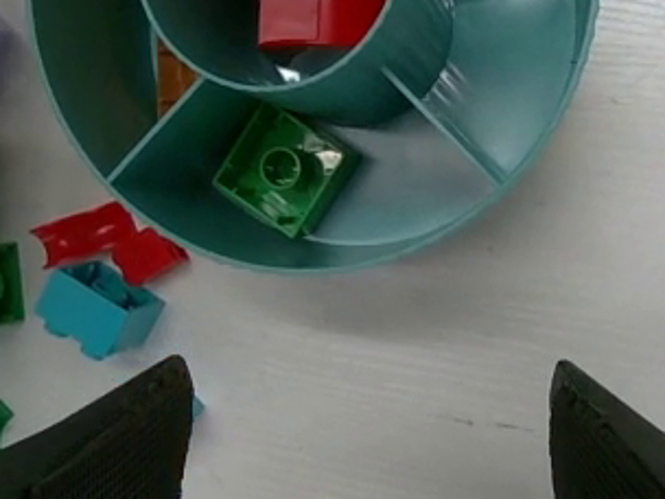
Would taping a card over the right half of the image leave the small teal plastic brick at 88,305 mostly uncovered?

Yes

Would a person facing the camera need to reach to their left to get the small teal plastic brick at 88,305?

No

